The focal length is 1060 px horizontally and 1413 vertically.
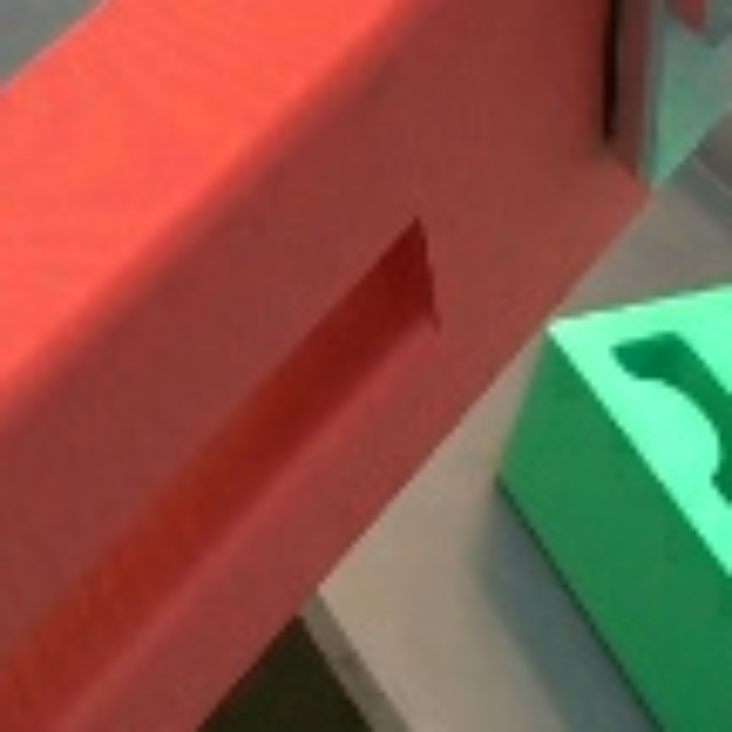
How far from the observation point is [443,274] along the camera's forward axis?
0.127 metres

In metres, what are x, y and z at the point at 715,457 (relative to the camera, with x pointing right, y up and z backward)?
(0.110, -0.022, -0.324)

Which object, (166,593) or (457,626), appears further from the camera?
(457,626)

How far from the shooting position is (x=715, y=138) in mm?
587

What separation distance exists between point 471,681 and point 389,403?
0.622 ft

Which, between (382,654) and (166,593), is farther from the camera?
(382,654)

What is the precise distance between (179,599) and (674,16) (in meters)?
0.076

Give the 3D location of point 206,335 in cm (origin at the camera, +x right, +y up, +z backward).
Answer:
(-1.5, 0.2, -10.4)

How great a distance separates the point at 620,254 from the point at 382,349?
0.385 metres

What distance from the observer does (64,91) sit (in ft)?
0.338

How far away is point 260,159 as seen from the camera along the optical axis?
0.319 ft

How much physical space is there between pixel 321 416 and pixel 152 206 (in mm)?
40

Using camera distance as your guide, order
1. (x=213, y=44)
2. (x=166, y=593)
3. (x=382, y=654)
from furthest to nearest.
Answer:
(x=382, y=654) > (x=166, y=593) > (x=213, y=44)

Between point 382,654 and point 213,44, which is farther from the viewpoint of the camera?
point 382,654

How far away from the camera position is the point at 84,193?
9.8 centimetres

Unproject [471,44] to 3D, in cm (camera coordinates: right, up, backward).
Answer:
(1.1, 2.5, -10.8)

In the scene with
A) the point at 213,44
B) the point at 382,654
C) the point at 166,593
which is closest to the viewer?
the point at 213,44

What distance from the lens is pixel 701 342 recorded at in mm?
365

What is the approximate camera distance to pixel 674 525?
0.305m

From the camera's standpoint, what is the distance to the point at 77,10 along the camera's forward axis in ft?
1.347

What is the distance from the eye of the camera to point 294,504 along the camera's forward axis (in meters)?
0.131

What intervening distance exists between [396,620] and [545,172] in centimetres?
20.0
